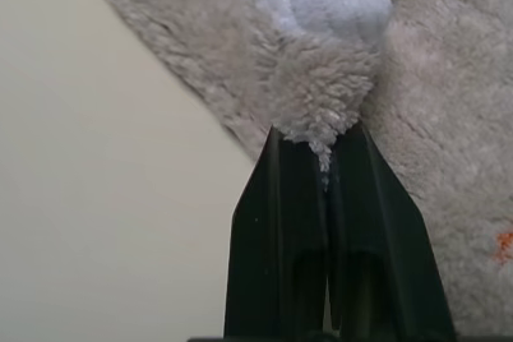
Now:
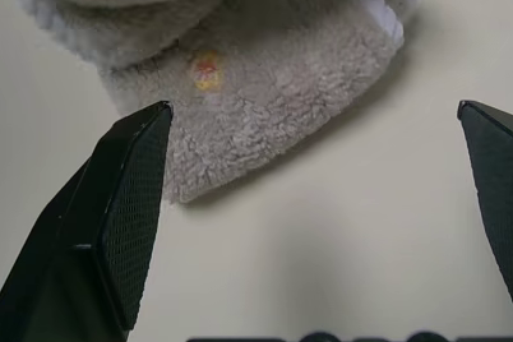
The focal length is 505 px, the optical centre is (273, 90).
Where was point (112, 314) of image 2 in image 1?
on the gripper
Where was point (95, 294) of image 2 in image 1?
on the gripper
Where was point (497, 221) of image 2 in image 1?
on the gripper
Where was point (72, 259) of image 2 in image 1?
on the gripper
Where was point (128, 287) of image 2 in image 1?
on the gripper
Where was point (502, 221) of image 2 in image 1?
on the gripper
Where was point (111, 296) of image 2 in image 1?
on the gripper
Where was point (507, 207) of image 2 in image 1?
on the gripper
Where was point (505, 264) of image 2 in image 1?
on the gripper
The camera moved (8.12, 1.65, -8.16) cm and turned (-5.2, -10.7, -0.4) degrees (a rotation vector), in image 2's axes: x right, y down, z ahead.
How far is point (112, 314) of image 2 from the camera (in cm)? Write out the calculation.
Same point in image 1: it moves with the camera, so can't triangulate
Estimated depth ≈ 8.6 cm
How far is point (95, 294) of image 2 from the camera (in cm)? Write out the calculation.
Same point in image 1: it moves with the camera, so can't triangulate
Estimated depth ≈ 8.2 cm
